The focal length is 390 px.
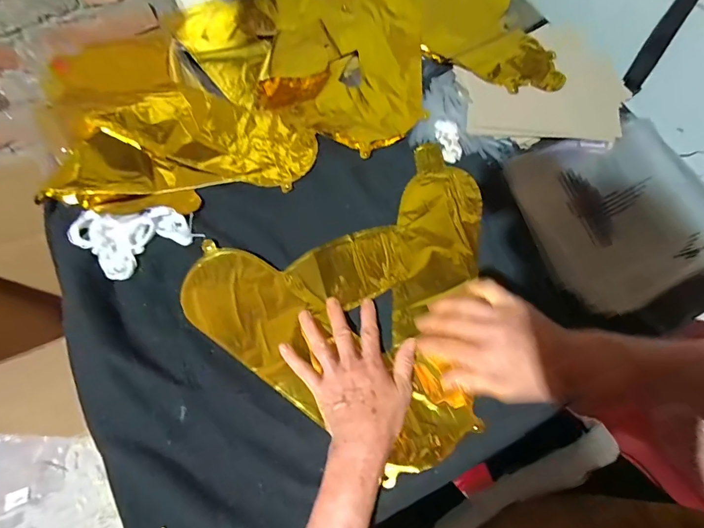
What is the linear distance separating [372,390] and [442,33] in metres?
0.571

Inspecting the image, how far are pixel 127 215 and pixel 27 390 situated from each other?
0.785 metres

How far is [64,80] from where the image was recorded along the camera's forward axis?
61.9cm

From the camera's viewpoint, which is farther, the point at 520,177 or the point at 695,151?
the point at 695,151

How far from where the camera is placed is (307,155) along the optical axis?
579 mm

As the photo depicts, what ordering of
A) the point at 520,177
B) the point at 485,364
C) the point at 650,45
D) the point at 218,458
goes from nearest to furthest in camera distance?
the point at 485,364 < the point at 218,458 < the point at 520,177 < the point at 650,45

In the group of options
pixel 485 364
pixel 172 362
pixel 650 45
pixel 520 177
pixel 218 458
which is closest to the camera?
pixel 485 364

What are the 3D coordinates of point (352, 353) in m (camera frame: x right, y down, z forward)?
(0.003, 0.099, 0.428)

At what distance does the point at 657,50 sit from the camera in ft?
1.922

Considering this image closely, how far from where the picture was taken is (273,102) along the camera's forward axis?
630 millimetres

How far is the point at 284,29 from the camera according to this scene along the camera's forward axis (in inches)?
26.22

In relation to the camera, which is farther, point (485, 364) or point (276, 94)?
point (276, 94)

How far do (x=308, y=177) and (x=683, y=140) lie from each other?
2.095 ft

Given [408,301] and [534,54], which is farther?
[534,54]

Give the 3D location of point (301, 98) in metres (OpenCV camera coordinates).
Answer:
(-0.076, -0.257, 0.630)

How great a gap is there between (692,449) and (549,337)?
0.471 meters

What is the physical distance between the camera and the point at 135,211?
1.795ft

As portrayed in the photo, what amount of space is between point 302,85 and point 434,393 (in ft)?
1.676

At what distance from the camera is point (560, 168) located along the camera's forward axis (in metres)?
0.501

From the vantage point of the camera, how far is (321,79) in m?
0.645

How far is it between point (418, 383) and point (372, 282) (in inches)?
5.23

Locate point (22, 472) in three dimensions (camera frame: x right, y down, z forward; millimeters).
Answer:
(-878, 564, 1119)

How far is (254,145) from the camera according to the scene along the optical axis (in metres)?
0.599
